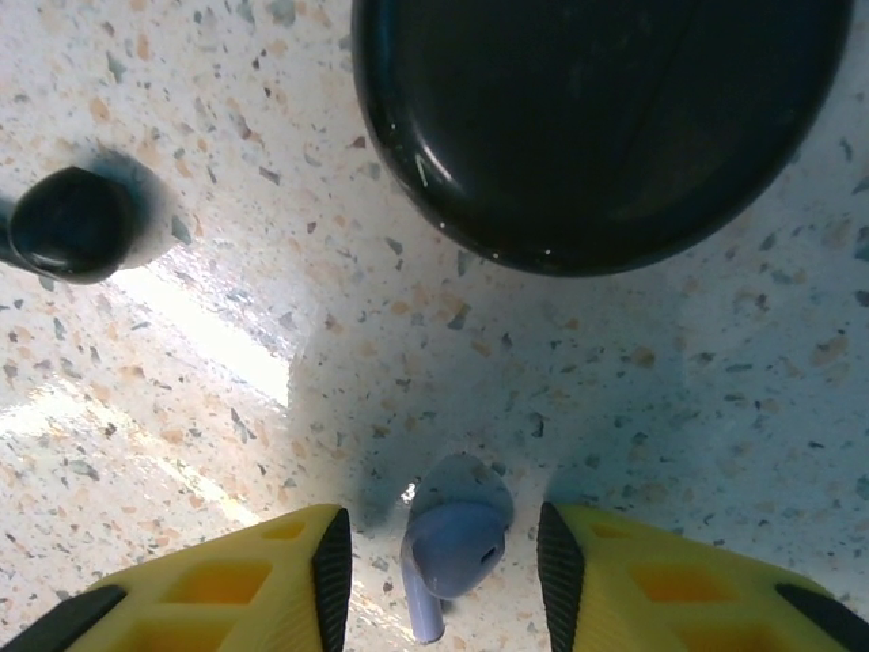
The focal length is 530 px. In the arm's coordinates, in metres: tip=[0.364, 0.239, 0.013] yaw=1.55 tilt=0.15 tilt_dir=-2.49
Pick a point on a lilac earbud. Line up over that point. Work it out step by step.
Lilac earbud: pixel (455, 537)
Where the gripper would land: (444, 528)
Error right in the image ≈ 0.002 m
Error up in the image ≈ 0.002 m
Image right, in the arm's axes = (cos(yaw), sin(yaw)) = (cos(1.55), sin(1.55)) = (0.021, 1.000)
Image up, in the arm's axes = (-sin(yaw), cos(yaw)) = (-1.000, 0.021)
Move = error right × image right + error up × image up = 0.002 × (0.021, 1.000) + 0.002 × (-1.000, 0.021) = (-0.002, 0.002) m
Target = tip + move = (0.364, 0.239) + (-0.002, 0.002) = (0.362, 0.241) m
Length of the move = √((-0.002)² + 0.002²) = 0.003 m
Lined up already (within 0.02 m)? 0.003 < 0.02, so yes
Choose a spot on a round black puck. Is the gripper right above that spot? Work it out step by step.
Round black puck: pixel (598, 122)
Where the gripper would land: (444, 528)
Error right in the image ≈ 0.018 m
Error up in the image ≈ 0.065 m
Image right, in the arm's axes = (cos(yaw), sin(yaw)) = (cos(1.55), sin(1.55)) = (0.021, 1.000)
Image up, in the arm's axes = (-sin(yaw), cos(yaw)) = (-1.000, 0.021)
Move = error right × image right + error up × image up = 0.018 × (0.021, 1.000) + 0.065 × (-1.000, 0.021) = (-0.065, 0.019) m
Target = tip + move = (0.364, 0.239) + (-0.065, 0.019) = (0.299, 0.258) m
Length of the move = √((-0.065)² + 0.019²) = 0.068 m
Lined up (within 0.02 m)? 0.068 ≥ 0.02, so no
